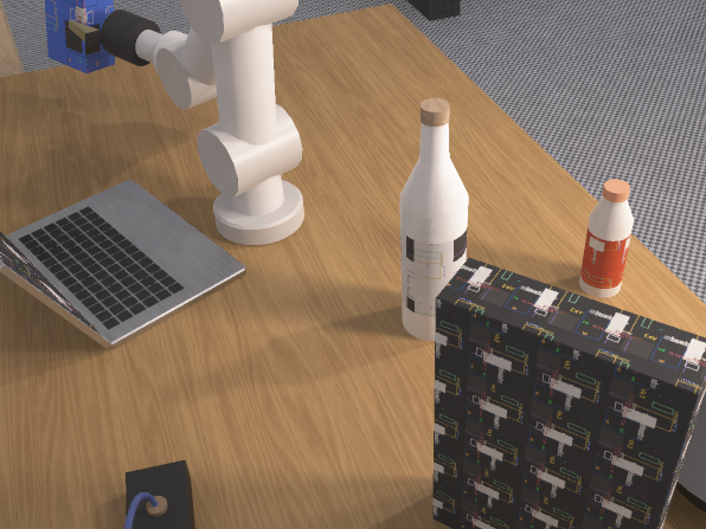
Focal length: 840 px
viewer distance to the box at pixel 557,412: 63.5 cm
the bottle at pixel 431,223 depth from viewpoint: 90.1 cm
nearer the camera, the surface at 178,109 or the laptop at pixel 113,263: The laptop at pixel 113,263
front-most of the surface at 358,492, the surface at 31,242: The surface at 358,492
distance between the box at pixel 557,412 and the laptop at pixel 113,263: 71.1 cm
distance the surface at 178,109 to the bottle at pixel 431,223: 75.8 cm
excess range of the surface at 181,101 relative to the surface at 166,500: 47.6 cm
